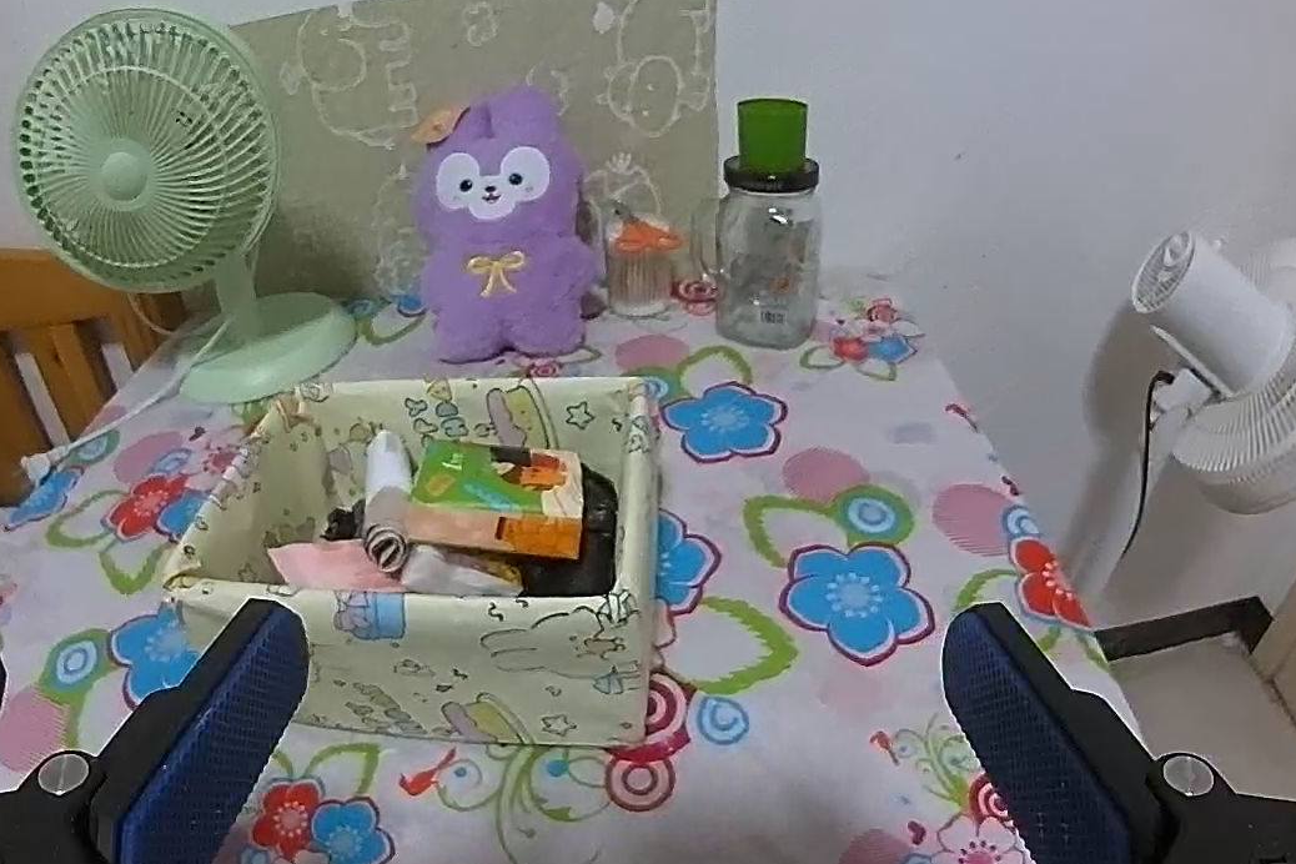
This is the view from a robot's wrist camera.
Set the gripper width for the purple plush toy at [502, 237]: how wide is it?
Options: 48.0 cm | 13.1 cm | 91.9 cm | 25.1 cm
13.1 cm
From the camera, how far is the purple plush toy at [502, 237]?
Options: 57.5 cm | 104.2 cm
57.5 cm
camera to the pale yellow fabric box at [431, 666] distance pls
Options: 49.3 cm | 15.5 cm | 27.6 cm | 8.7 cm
27.6 cm
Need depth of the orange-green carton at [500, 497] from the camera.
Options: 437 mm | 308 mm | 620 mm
308 mm
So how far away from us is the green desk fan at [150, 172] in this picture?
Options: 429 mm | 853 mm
429 mm
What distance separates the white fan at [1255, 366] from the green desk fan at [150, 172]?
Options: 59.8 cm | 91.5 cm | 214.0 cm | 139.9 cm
91.5 cm
